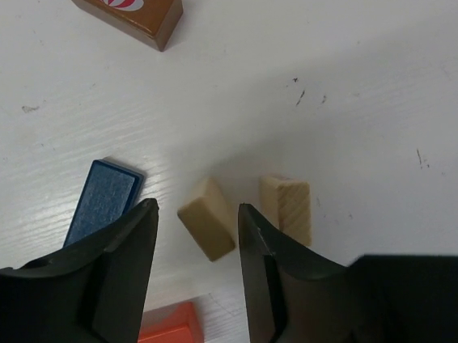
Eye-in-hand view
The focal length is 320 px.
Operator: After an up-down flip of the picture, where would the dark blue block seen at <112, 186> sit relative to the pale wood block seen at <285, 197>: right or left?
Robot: left
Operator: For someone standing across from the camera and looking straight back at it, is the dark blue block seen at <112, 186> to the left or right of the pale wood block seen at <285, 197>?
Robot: right
